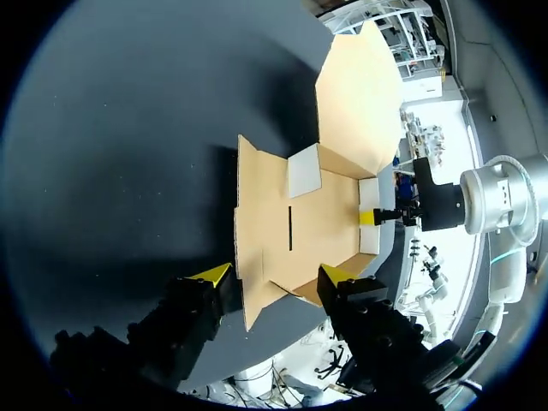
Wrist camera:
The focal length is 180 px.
Query: What depth would a depth sensor at the camera report for the spot at x=256, y=199? In centimeters, please. Return JSON.
Result: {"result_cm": 14.0}
Query: What's the depth of the spot at x=226, y=254 in this frame? In centimeters, please. Return JSON.
Result: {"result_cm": 12.8}
Query: Taking the spot at x=140, y=229 as the closer one, how much farther is the spot at x=389, y=219? In centimeters, please. Return JSON.
Result: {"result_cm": 16.3}
Query: Of the spot at x=254, y=107 and the spot at x=163, y=282, which has the smaller depth? Return JSON.
Result: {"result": "spot at x=163, y=282"}
Query: does the camera sit more than 6.7 cm from the spot at x=250, y=80
Return JSON.
Result: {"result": true}
Query: Let me check the distance from the spot at x=256, y=199 to the spot at x=389, y=219. In centimeters, please. Return JSON.
Result: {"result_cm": 22.9}
